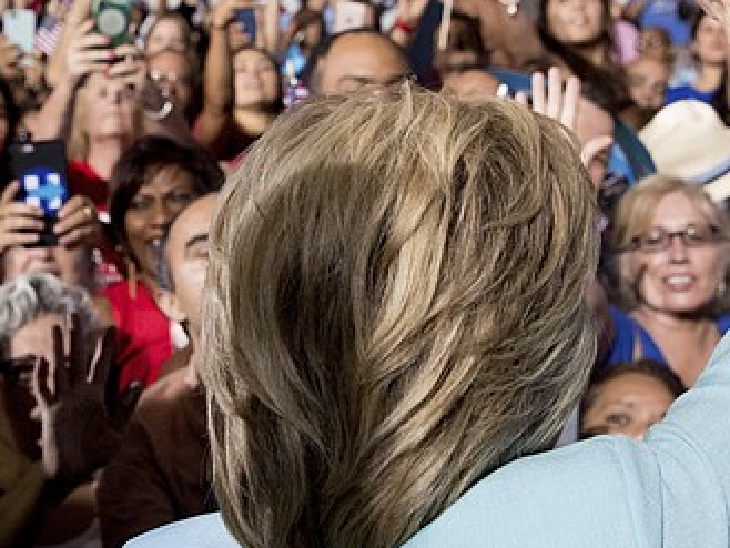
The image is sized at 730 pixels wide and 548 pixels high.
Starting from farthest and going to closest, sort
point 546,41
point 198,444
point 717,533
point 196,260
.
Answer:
point 546,41
point 196,260
point 198,444
point 717,533

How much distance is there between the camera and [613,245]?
3.42 m

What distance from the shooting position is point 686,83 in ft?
21.8

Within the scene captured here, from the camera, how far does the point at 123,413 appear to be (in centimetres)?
330

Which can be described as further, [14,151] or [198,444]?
[14,151]

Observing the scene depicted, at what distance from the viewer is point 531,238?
1.14m

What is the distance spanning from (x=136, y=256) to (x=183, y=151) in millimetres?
312

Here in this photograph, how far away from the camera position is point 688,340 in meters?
3.32

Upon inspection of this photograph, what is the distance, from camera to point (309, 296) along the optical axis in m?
1.12

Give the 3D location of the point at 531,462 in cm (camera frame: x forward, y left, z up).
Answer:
(113, -13, -15)

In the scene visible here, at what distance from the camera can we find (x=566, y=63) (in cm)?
478

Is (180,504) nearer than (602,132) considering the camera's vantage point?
Yes

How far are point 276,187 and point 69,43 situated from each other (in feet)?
11.6

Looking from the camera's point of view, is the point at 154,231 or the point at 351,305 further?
the point at 154,231

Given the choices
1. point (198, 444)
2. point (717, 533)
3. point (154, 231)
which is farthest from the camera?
point (154, 231)

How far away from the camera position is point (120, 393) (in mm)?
3447

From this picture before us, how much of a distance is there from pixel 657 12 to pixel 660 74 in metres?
2.67

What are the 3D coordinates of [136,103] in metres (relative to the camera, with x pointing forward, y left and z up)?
(4.65, 0.75, 0.56)

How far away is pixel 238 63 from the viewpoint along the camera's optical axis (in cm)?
527

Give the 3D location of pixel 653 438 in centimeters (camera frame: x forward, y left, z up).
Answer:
(115, -23, -13)

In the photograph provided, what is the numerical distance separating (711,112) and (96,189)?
1.97m

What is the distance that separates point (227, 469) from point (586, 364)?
315 millimetres

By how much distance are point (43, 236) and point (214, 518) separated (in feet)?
7.86
